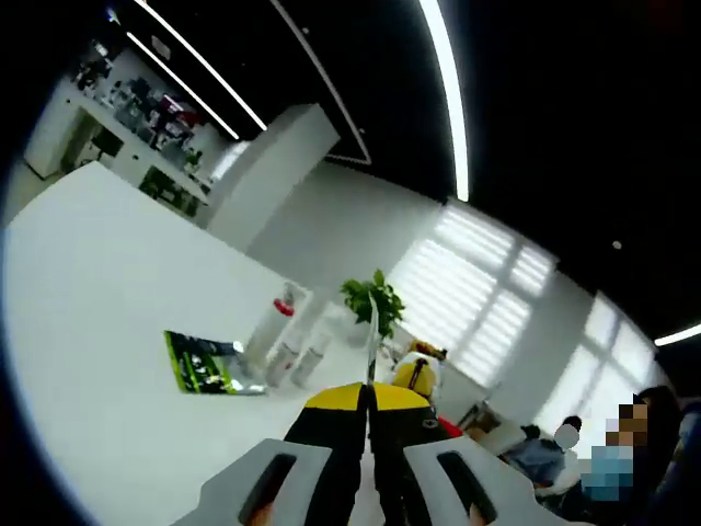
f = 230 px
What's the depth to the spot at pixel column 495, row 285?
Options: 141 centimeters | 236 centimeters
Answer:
236 centimeters
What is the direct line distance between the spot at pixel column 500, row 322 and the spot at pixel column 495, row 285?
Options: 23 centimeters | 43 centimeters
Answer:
43 centimeters
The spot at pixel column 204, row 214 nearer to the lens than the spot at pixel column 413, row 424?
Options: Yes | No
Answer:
No
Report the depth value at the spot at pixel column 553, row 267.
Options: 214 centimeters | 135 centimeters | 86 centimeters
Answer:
214 centimeters
